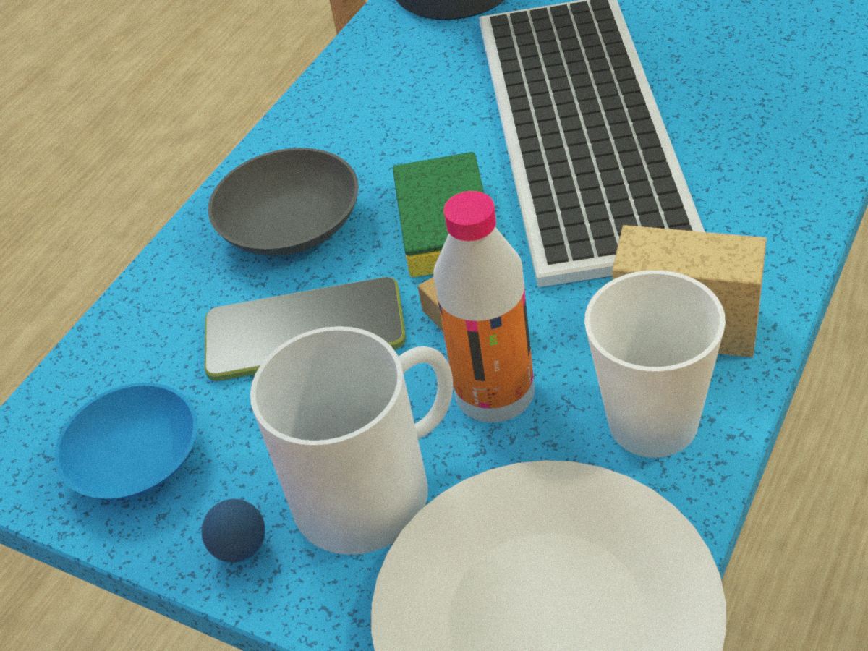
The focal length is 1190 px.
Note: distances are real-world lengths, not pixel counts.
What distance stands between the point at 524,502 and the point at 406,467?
0.082 meters

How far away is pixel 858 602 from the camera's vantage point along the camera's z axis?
1.553 metres

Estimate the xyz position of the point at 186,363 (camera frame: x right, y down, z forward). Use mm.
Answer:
(-184, 28, 885)

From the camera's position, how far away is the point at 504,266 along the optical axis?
0.724m

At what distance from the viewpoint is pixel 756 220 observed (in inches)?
35.93

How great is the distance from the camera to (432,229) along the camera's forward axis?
0.908m

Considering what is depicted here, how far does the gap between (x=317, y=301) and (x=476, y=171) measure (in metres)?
0.167

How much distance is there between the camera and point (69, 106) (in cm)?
257.0

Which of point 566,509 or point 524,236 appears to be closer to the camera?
point 566,509

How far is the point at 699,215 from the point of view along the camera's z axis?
3.031 feet

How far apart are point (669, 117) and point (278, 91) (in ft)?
5.316

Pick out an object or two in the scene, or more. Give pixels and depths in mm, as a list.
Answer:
- keyboard (581, 136): 981 mm
- ball (233, 530): 733 mm

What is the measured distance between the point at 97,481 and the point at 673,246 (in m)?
0.421

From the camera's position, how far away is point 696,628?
2.205ft

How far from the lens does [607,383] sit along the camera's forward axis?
2.398 ft

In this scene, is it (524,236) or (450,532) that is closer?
(450,532)

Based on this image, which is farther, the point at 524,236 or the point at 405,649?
the point at 524,236

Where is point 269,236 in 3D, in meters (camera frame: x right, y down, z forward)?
(-0.133, -0.072, 0.965)
